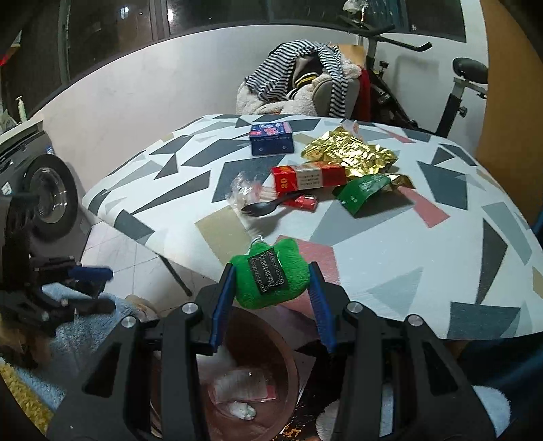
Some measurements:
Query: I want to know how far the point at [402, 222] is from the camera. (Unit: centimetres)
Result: Approx. 20.5 cm
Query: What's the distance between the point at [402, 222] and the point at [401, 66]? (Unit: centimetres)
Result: Approx. 140.7 cm
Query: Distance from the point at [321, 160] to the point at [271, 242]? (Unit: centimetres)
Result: Approx. 17.8 cm
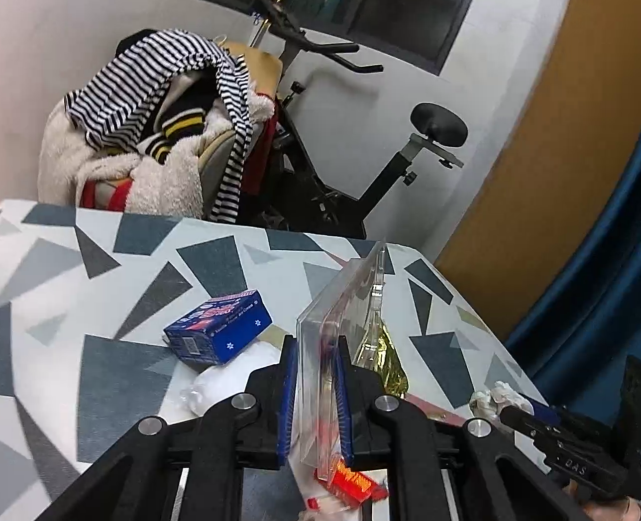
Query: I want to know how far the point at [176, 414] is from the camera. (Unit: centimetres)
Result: Approx. 24.8 cm
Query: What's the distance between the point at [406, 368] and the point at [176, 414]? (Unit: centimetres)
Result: Approx. 30.9 cm
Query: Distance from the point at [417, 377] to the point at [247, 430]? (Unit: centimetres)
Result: Approx. 39.2 cm
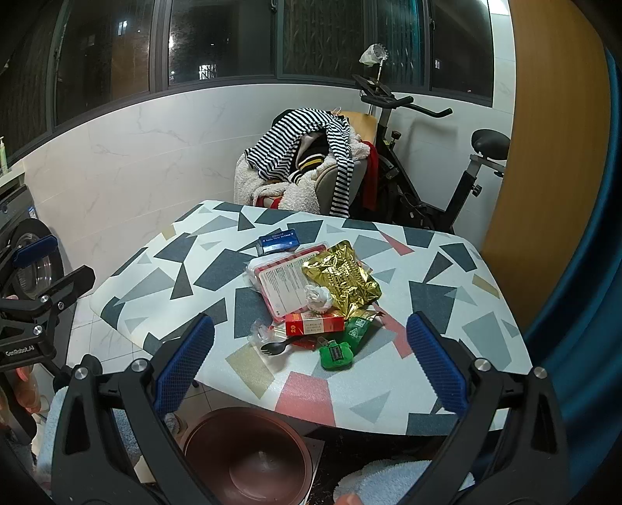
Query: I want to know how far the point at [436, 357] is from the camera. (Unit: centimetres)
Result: Approx. 7.8 cm
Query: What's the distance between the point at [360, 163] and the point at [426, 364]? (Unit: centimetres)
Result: Approx. 99.7 cm
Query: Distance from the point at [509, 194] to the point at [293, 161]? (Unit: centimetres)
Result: Approx. 85.4 cm
